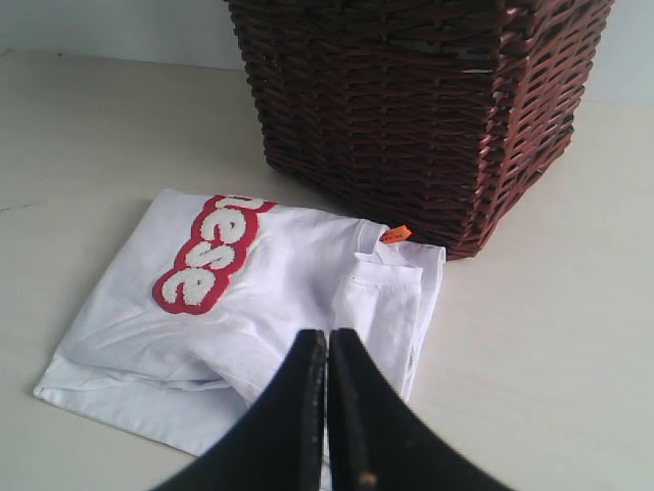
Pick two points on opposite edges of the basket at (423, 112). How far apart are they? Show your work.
Real size: about 32.0 cm
Edge pixels: (263, 129), (571, 129)
Size in the image = 571 - 263 = 308 px
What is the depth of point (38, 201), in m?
0.600
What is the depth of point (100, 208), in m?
0.579
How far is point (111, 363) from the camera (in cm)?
41.3
